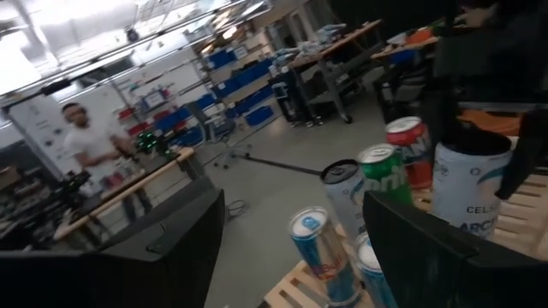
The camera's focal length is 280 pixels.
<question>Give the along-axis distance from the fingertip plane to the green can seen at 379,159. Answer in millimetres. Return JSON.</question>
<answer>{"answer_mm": 286}</answer>
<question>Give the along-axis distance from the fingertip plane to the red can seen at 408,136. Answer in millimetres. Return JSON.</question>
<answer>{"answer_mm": 340}</answer>
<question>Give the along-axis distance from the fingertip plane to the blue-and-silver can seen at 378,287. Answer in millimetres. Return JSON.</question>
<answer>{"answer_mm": 93}</answer>
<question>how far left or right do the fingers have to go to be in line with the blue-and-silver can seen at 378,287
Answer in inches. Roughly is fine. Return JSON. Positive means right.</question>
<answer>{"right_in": 3}</answer>
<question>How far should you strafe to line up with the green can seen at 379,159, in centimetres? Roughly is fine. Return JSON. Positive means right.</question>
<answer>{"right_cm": 14}</answer>
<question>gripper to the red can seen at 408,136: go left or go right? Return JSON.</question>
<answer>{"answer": "right"}</answer>
